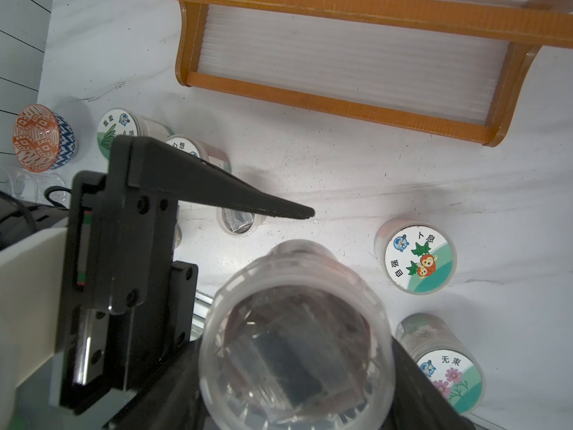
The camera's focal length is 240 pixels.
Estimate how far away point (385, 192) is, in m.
0.374
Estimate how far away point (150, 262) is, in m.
0.102
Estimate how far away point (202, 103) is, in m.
0.431
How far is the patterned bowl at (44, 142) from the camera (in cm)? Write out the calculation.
Real size: about 12.6 cm
Edge pixels: (18, 117), (64, 163)
Size in pixels = sqrt((64 - 18)^2 + (163 - 117)^2) = 65 px
Depth = focal length * real size / size in pixels = 240 * 12.6 / 65 = 46.5 cm
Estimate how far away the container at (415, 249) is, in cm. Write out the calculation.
Real size: about 8.0 cm
Edge pixels: (403, 290), (425, 223)
Size in pixels = sqrt((425 - 403)^2 + (290 - 223)^2) = 71 px
Depth = focal length * real size / size in pixels = 240 * 8.0 / 71 = 27.0 cm
